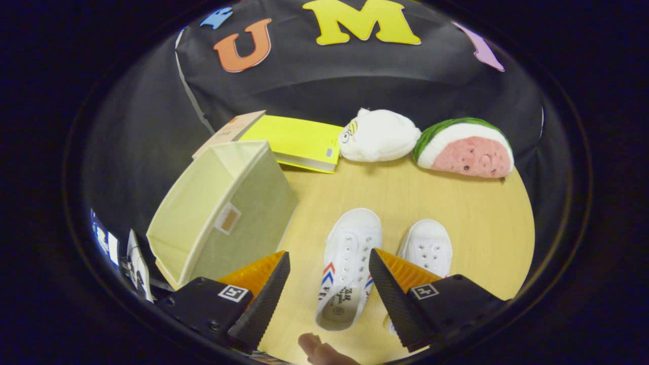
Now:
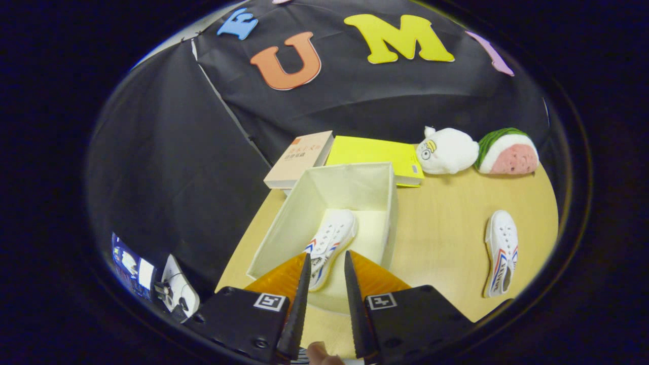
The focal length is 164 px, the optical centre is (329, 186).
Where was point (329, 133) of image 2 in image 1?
[262, 112]
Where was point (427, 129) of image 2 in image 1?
[361, 110]
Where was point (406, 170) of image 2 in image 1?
[319, 153]
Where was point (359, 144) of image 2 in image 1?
[279, 124]
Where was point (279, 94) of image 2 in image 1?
[230, 75]
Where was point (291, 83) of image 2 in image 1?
[242, 66]
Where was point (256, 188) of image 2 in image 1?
hidden
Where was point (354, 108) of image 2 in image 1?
[295, 89]
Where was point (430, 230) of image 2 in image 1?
[325, 223]
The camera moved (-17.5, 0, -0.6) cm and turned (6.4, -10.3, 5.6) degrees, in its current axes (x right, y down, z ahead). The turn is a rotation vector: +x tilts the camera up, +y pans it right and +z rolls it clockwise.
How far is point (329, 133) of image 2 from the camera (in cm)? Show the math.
Match in image 1: (262, 112)
Lens distortion: too large to triangulate
Depth ≈ 56.2 cm
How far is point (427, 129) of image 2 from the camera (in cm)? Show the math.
Match in image 1: (361, 110)
Lens distortion: too large to triangulate
Depth ≈ 44.4 cm
